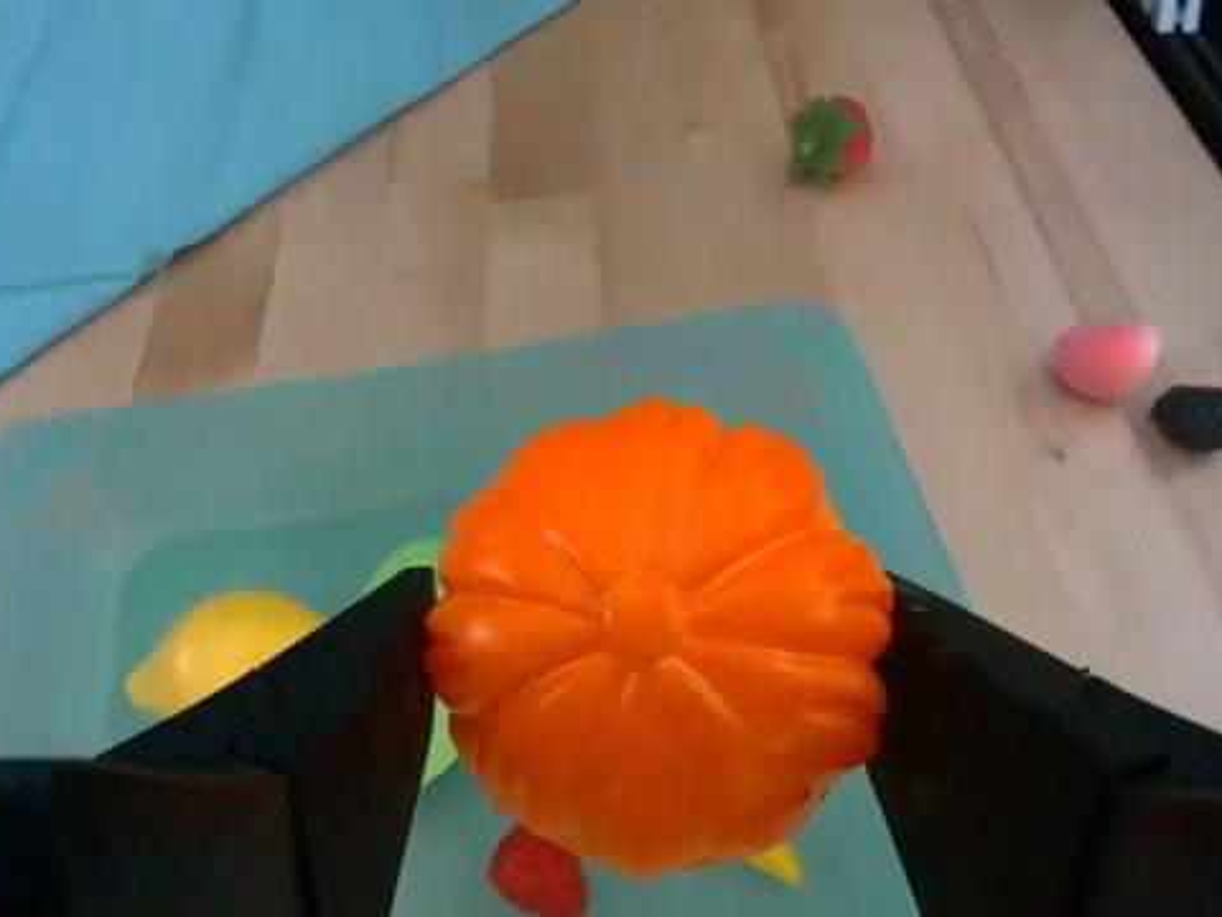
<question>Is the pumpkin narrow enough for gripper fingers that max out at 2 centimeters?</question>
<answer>No.</answer>
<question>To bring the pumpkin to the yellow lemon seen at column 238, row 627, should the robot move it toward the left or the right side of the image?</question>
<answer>left</answer>
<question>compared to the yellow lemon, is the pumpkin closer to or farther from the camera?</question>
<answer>closer</answer>
